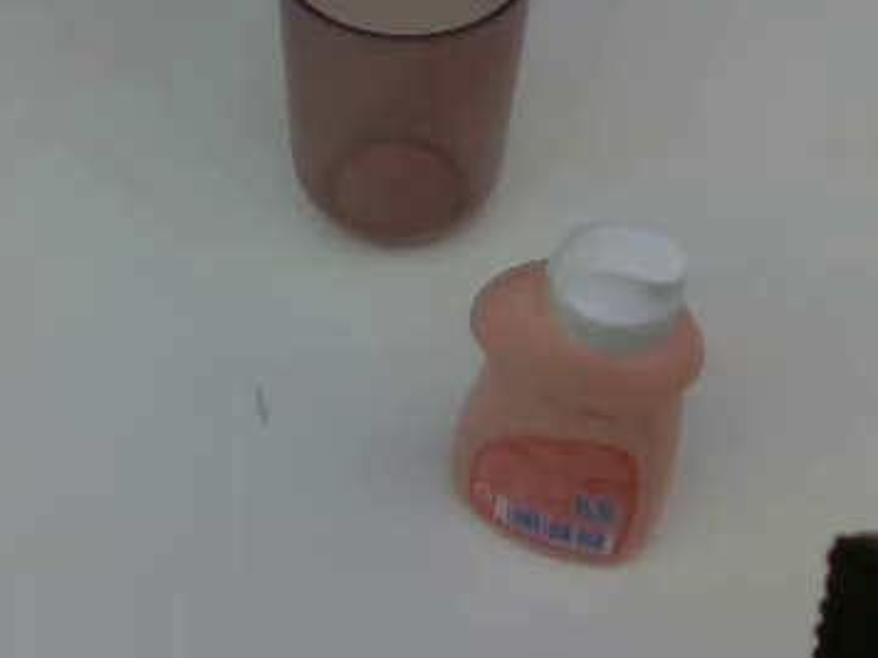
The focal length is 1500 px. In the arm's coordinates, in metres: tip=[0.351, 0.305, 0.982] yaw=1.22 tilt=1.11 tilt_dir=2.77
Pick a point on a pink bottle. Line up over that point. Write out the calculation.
Pink bottle: pixel (575, 416)
Spot straight below the gripper: below the image
Offset right in the image ≈ 0.068 m
Offset up in the image ≈ 0.128 m
Image right, in the arm's axes = (cos(yaw), sin(yaw)) = (cos(1.22), sin(1.22)) = (0.344, 0.939)
Image up, in the arm's axes = (-sin(yaw), cos(yaw)) = (-0.939, 0.344)
Move = offset right * image right + offset up * image up = 0.068 * (0.344, 0.939) + 0.128 * (-0.939, 0.344) = (-0.097, 0.108) m
Target = tip + move = (0.351, 0.305) + (-0.097, 0.108) = (0.254, 0.413) m
Distance to move = sqrt((-0.097)^2 + 0.108^2) = 0.145 m
Lined up already (within 0.02 m)? 0.145 >= 0.02, so no
